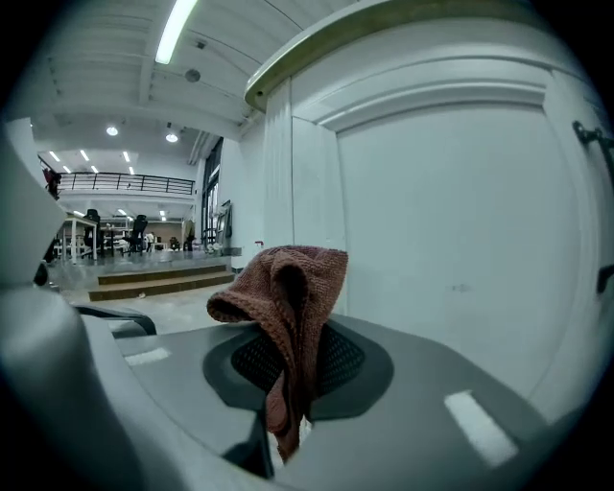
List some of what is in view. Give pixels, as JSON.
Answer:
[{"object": "door panel", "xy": [461, 250]}, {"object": "cloth", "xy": [287, 308]}]

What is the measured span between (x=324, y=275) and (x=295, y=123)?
161 millimetres

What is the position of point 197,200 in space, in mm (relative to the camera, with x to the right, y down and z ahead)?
(-4607, -1663, 5145)

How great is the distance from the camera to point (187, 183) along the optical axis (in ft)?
17.029

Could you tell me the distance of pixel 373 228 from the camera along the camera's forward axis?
98 mm

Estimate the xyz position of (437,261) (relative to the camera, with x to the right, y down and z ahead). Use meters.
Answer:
(0.082, 0.013, 0.072)

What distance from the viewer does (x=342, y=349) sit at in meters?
0.065

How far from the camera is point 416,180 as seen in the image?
0.079 metres

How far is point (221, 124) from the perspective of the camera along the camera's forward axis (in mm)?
2105

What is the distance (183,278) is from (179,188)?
6.046 meters

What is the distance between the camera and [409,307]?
8.2cm

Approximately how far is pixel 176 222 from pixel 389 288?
24.073 feet

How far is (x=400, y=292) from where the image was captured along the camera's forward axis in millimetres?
87

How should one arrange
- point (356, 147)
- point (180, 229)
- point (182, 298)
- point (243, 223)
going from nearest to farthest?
point (356, 147) → point (182, 298) → point (243, 223) → point (180, 229)

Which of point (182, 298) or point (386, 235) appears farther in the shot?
point (182, 298)

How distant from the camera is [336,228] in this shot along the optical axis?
0.371ft

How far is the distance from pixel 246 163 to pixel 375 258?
2.884 meters
